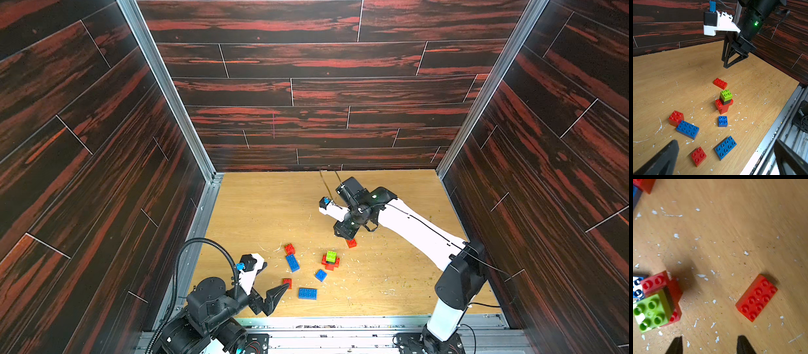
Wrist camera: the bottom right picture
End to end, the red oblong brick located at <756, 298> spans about 2.4 inches.
